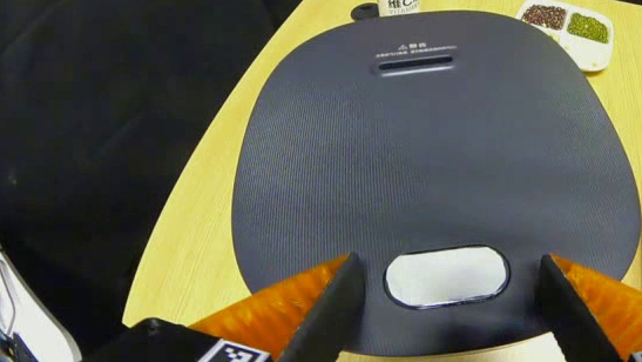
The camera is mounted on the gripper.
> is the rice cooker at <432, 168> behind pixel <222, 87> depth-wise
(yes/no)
no
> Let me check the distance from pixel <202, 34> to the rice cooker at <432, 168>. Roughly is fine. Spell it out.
seventy-nine centimetres
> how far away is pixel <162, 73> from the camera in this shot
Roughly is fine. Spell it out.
seventy-six centimetres
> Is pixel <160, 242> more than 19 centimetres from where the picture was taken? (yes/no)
yes
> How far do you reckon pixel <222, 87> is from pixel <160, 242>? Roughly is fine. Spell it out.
fifty-nine centimetres
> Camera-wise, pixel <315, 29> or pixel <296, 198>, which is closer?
pixel <296, 198>
